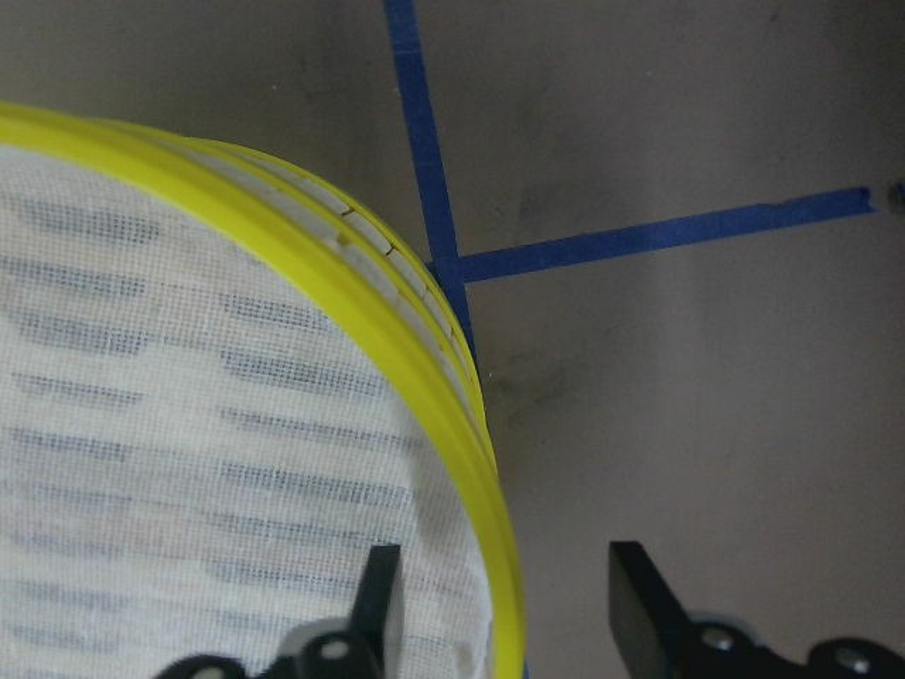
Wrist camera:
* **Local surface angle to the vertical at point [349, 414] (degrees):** 83 deg
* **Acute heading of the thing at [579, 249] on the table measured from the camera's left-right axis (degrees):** 10 deg
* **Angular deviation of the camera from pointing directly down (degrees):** 14 deg
